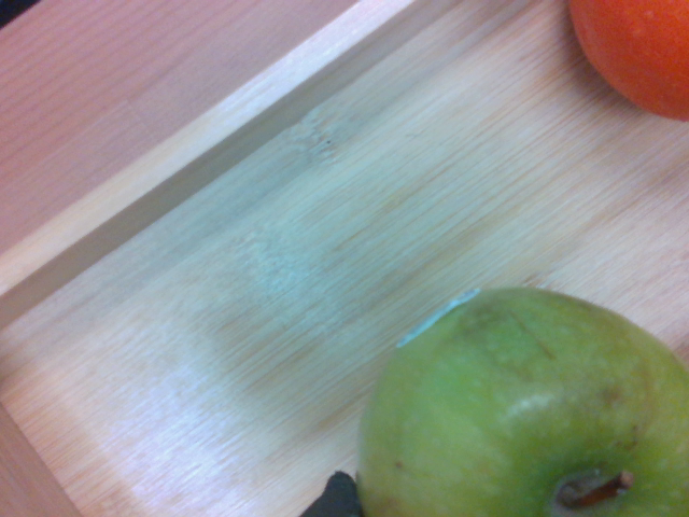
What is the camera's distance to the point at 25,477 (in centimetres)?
18.1

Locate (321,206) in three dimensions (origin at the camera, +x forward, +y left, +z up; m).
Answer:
(0.198, 0.007, 0.014)

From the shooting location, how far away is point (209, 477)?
19.7 centimetres

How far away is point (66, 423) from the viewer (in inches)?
7.67

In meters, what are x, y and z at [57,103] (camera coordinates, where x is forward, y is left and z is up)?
(0.199, 0.087, 0.045)

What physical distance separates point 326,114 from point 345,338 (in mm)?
68

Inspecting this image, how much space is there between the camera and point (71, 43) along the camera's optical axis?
198 millimetres

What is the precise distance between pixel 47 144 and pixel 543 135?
15.0 cm

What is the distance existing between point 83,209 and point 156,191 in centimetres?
1.8

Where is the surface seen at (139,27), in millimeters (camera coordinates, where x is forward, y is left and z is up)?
(199, 62, 68)

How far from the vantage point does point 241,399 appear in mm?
197

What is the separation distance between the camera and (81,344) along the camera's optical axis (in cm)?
19.6

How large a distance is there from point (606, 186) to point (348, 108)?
0.082 m

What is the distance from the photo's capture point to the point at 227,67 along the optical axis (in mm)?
199

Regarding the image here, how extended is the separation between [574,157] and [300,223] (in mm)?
86

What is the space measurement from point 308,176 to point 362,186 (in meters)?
0.017

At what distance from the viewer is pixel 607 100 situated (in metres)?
0.200

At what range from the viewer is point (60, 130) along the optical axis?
0.652 feet
